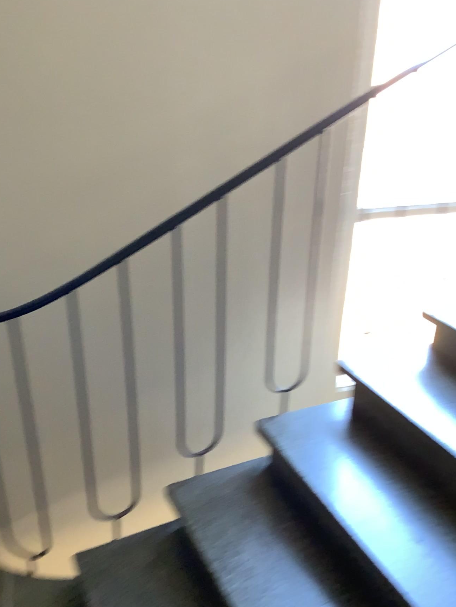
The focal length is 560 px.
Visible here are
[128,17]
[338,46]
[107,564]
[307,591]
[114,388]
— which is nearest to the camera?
[307,591]

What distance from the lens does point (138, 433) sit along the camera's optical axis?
2155 mm

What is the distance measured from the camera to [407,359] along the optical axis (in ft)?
6.44

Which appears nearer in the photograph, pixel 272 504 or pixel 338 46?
pixel 272 504

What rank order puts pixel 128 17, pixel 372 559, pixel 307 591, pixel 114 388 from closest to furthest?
pixel 372 559, pixel 307 591, pixel 128 17, pixel 114 388

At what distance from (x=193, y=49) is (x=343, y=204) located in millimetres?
914

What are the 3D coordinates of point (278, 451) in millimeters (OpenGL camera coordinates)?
(157, -464, -1748)

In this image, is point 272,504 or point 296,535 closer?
point 296,535

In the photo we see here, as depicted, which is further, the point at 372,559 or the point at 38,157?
the point at 38,157

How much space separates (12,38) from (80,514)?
1704mm

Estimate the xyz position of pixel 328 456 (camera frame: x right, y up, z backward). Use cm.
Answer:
(31, -47, -171)

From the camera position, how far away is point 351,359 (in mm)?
1959

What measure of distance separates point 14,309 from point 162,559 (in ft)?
2.95

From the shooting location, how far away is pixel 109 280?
1876mm

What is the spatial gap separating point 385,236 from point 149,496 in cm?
138

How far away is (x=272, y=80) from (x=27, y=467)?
5.26ft

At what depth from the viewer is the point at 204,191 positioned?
6.07ft

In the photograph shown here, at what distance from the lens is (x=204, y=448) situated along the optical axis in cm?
230

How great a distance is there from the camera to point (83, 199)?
5.74 ft

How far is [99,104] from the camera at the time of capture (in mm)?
1658

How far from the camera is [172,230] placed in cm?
185

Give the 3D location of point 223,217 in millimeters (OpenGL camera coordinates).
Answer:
(-15, 258, -1677)

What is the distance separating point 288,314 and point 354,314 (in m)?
0.26
